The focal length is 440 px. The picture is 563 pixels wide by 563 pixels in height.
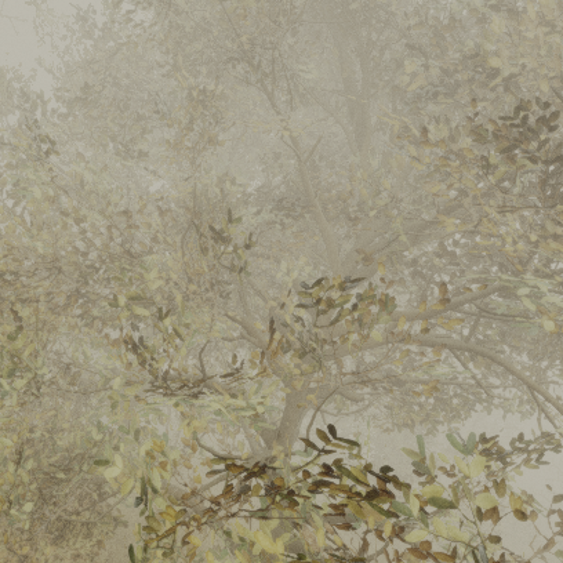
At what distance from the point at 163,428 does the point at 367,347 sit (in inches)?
799

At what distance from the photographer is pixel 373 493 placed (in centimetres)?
297

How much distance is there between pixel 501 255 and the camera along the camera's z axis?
8269 millimetres

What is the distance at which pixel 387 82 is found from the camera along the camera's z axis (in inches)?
314

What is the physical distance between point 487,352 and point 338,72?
697cm

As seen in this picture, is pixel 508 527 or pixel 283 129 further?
pixel 508 527

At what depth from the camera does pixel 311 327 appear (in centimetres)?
515

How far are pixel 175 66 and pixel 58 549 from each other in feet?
25.8

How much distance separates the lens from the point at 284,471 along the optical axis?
13.4 feet

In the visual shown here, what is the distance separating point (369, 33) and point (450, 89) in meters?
2.31

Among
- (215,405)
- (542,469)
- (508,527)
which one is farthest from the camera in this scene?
(542,469)

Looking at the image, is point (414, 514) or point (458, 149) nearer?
point (414, 514)

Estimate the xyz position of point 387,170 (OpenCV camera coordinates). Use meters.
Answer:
(2.01, -2.24, 8.93)

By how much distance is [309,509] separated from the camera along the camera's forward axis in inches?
166

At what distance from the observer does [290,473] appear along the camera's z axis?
4.73 metres

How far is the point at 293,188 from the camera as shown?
30.5 ft

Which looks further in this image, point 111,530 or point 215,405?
point 111,530

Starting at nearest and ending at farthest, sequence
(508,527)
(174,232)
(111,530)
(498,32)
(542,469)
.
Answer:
(498,32) < (111,530) < (174,232) < (508,527) < (542,469)

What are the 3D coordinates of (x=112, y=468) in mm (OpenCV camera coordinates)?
(-1476, 1587, 3781)

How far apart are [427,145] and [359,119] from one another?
4463 mm

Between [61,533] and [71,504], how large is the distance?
188 centimetres

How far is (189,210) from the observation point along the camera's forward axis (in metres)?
6.55

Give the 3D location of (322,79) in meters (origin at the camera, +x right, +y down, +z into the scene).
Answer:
(0.79, -4.22, 8.99)
